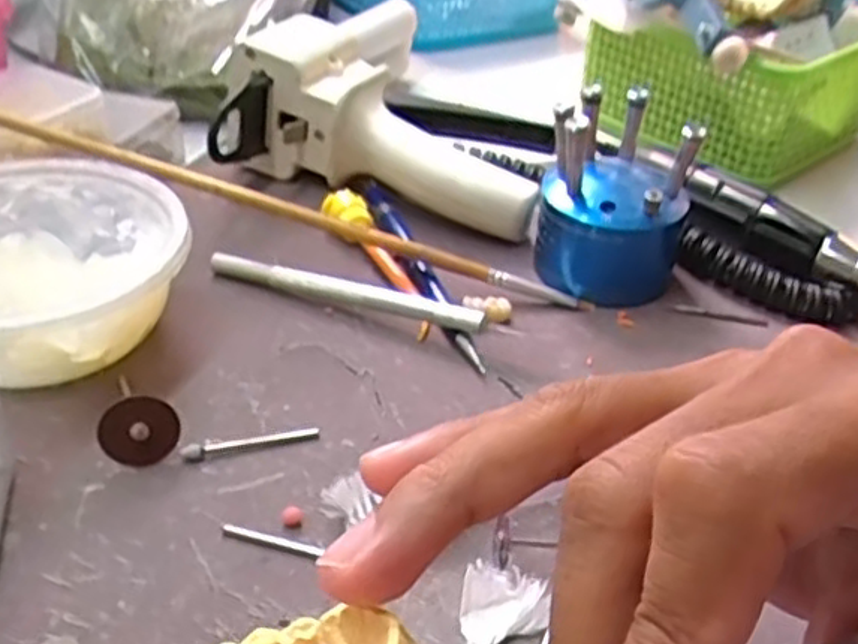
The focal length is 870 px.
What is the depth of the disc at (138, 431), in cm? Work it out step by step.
Endpoints: (96, 431), (181, 431)
Actual size ≈ 2.6 cm
Size in pixels = 181 − 96 = 85 px
Distance = focal length × actual size ÷ size in pixels = 870 × 2.6 ÷ 85 = 26.6 cm
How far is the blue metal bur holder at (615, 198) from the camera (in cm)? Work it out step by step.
Endpoints: (638, 87), (590, 302)
Actual size ≈ 9.0 cm
Size in pixels = √((638 − 590)² + (302 − 87)²) = 220 px
Distance = focal length × actual size ÷ size in pixels = 870 × 9.0 ÷ 220 = 35.6 cm
